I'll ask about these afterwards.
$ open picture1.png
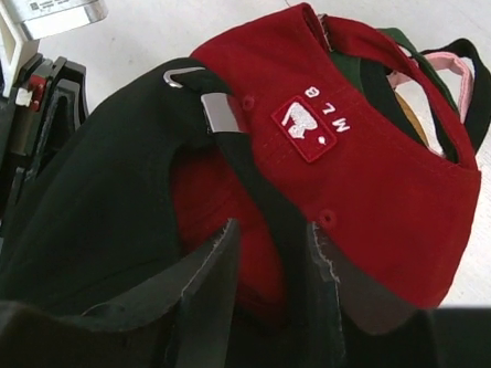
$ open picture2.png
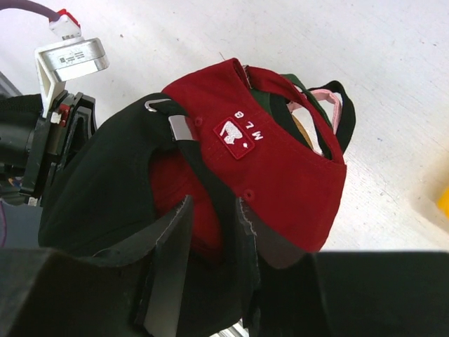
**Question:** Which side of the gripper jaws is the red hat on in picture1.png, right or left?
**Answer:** right

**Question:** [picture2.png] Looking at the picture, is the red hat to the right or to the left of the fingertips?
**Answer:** right

